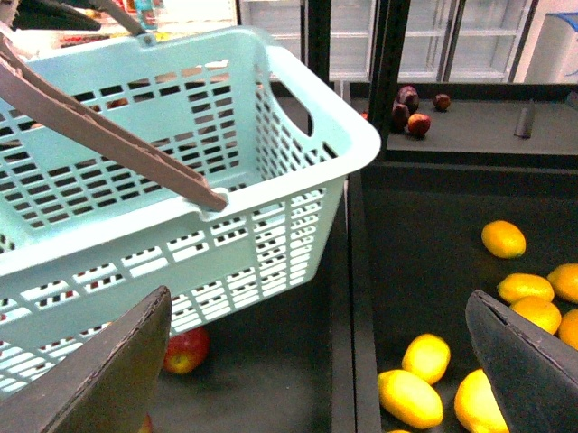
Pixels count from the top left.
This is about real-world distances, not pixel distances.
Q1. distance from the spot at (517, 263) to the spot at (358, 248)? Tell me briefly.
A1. Just about 32.4 cm.

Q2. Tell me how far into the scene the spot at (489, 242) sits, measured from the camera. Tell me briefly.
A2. Estimated at 71.0 cm.

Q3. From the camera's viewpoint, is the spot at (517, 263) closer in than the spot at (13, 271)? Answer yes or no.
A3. no

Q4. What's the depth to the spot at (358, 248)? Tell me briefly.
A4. The spot at (358, 248) sits about 63.3 cm away.

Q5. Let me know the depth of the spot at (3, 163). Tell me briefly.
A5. Somewhere near 38.0 cm.

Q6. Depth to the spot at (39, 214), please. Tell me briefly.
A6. Estimated at 42.4 cm.

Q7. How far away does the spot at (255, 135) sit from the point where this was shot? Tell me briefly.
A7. The spot at (255, 135) sits about 46.6 cm away.

